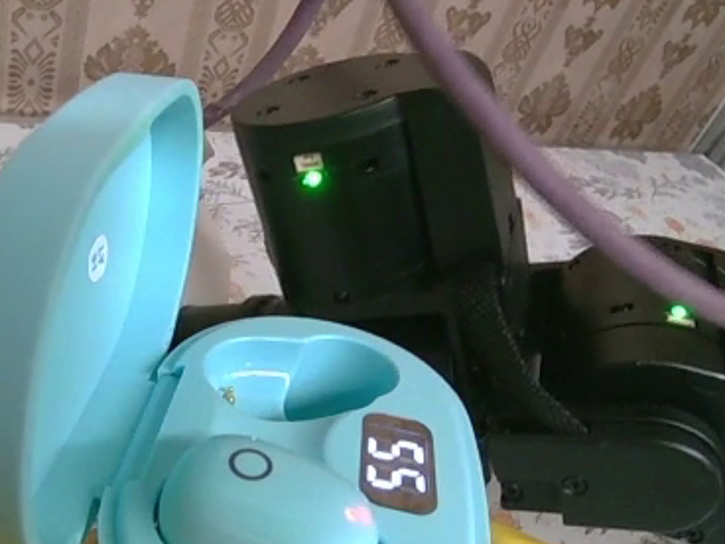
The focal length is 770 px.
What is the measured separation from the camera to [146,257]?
0.092 m

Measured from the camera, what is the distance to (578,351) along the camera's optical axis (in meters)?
0.209

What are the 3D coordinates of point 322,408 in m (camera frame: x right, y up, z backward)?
(-0.006, -0.019, -0.105)

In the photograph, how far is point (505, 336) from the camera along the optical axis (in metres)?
0.207

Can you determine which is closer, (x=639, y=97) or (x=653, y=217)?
(x=653, y=217)

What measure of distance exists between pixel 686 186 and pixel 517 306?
0.662 m

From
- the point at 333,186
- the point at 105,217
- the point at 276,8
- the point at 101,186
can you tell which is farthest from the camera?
the point at 276,8

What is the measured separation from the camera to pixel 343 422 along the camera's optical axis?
0.290 ft

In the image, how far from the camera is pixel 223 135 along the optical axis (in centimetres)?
57.8

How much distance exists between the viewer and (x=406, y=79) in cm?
19.6

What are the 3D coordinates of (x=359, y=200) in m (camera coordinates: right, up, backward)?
(-0.001, 0.018, -0.196)

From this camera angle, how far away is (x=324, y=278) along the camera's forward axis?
8.15 inches

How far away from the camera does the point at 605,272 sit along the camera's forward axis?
236mm

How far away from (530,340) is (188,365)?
0.534 feet

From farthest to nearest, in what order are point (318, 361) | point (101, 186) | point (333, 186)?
point (333, 186)
point (318, 361)
point (101, 186)

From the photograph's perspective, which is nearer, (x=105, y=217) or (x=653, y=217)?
(x=105, y=217)

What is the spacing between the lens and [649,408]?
0.198 metres

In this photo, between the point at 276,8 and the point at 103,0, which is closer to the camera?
the point at 103,0

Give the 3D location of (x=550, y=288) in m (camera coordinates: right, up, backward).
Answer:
(0.059, -0.005, -0.251)

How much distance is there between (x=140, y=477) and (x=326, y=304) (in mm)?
138

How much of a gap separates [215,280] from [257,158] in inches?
10.20

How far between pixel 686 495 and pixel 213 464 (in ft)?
0.527

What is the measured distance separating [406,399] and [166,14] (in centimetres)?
51.1
